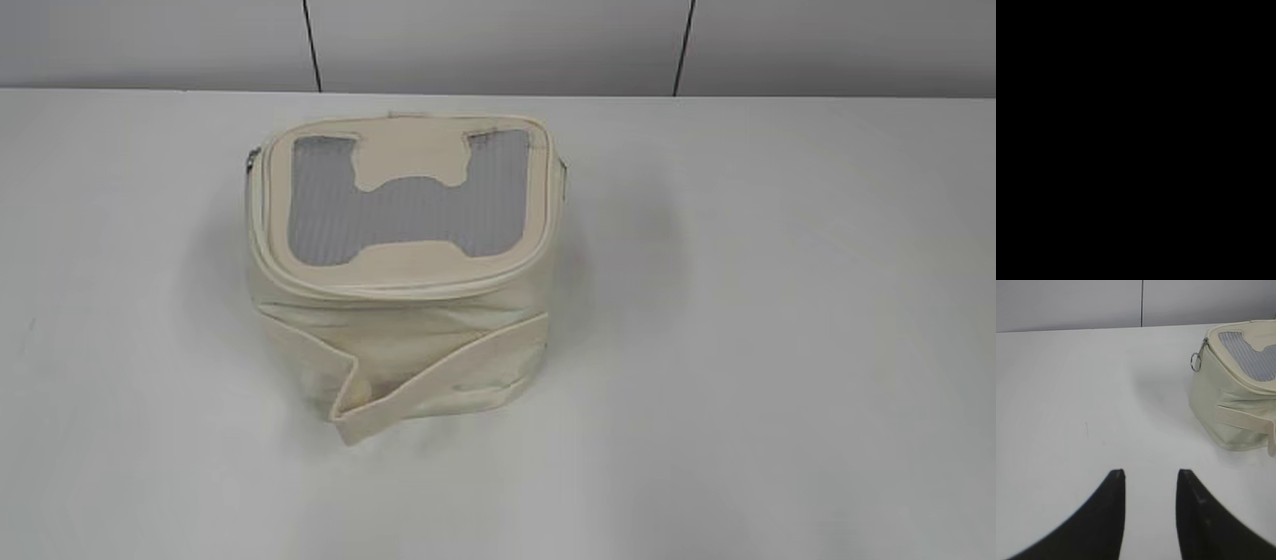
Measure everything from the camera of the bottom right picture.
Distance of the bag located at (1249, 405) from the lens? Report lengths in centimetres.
36.8 centimetres
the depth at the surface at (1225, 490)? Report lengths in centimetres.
38.9 centimetres
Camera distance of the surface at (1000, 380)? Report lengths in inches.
21.5 inches
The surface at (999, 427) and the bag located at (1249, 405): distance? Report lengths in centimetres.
37.9 centimetres
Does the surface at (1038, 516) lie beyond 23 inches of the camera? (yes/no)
no
